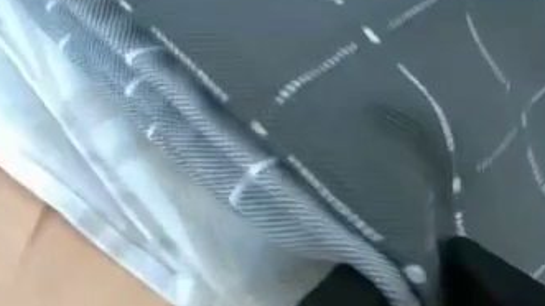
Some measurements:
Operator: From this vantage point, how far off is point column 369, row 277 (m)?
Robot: Looks like 0.082 metres.
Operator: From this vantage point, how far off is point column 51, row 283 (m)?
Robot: Looks like 0.165 metres.
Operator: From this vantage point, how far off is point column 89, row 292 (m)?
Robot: Looks like 0.165 metres.
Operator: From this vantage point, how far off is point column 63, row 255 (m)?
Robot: Looks like 0.170 metres.
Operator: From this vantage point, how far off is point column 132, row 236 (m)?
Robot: Looks like 0.163 metres.
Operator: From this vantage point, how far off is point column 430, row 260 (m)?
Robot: Looks like 0.093 metres.
